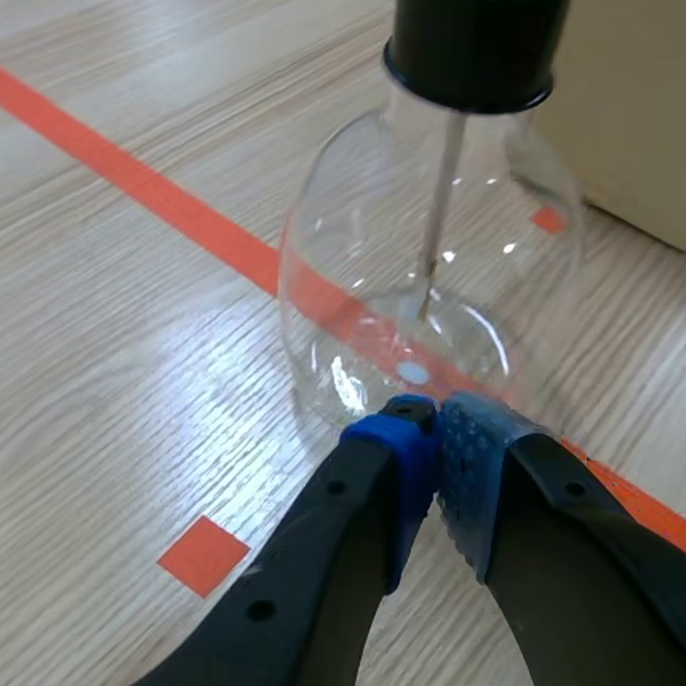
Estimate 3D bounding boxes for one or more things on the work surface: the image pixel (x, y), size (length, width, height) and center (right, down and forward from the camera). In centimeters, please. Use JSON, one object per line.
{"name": "clear glass bottle", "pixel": [434, 247], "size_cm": [10.7, 5.2, 11.2], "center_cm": [3.6, -1.4, 18.6]}

